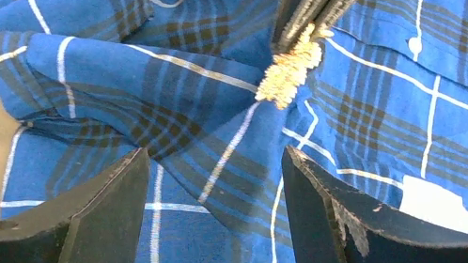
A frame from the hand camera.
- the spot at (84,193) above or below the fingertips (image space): below
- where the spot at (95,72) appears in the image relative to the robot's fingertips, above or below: above
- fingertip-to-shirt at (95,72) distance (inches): 4
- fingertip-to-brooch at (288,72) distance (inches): 2
